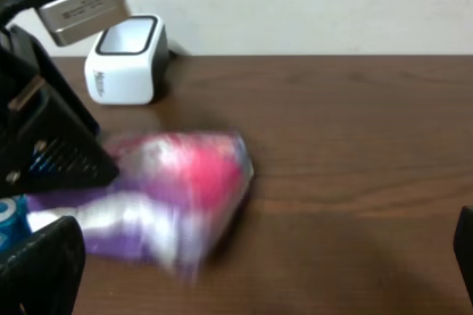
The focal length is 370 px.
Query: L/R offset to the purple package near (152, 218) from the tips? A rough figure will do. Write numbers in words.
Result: seven centimetres left
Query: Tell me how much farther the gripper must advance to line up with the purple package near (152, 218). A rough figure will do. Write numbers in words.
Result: twelve centimetres
